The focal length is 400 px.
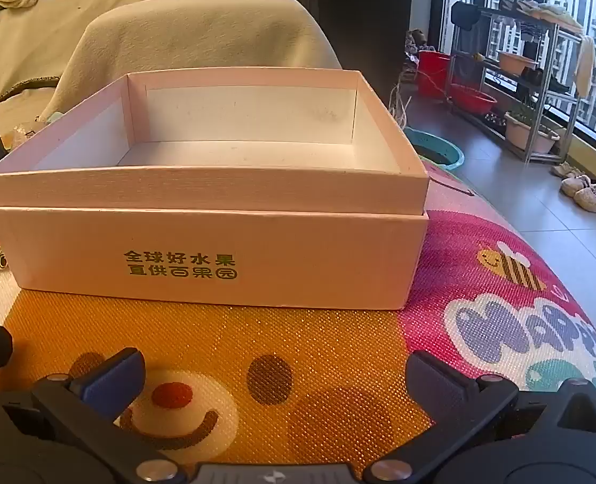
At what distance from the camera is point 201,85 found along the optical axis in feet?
1.018

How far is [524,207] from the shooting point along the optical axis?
4.708 feet

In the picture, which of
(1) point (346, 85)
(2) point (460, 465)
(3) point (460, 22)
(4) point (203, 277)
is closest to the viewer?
(2) point (460, 465)

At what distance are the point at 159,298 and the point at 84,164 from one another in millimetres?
127

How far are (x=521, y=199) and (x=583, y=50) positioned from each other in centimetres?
95.6

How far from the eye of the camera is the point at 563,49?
1623mm

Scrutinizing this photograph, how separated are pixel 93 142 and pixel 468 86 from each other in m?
2.775

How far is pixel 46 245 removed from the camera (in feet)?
0.523

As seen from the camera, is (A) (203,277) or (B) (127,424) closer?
(B) (127,424)

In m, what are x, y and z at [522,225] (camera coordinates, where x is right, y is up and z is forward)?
(0.845, 0.070, 1.322)

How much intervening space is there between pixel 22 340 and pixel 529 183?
1.932 meters

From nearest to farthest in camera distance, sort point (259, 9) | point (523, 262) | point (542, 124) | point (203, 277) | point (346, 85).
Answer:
point (203, 277)
point (523, 262)
point (346, 85)
point (259, 9)
point (542, 124)

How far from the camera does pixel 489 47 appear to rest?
2.283m

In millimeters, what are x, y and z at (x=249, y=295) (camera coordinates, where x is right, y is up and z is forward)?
(-21, -24, 176)

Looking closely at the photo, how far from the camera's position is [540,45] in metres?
1.891

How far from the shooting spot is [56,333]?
0.158 m

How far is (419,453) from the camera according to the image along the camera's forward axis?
0.058m

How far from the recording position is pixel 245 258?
165mm

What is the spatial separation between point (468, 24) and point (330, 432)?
2738mm

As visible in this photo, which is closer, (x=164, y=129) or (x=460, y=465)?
(x=460, y=465)

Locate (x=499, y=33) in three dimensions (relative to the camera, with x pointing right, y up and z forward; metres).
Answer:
(1.390, 1.425, 2.188)

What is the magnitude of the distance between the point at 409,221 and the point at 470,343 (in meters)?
0.066

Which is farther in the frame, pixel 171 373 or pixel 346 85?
pixel 346 85
